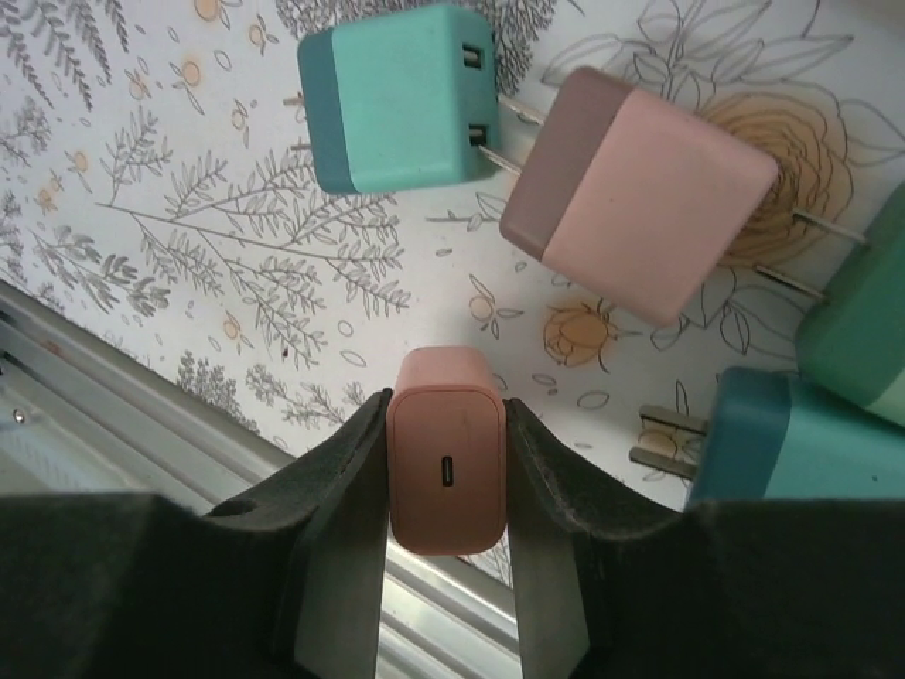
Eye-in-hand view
| breadth of the pink plug located at (637,205) | 2in. |
| the salmon plug located at (448,483) depth from viewpoint | 5in. |
| 3D dist the teal plug located at (403,99) to the salmon plug located at (448,483) | 4in. |
| depth reading for the pink plug located at (637,205) | 4in. |
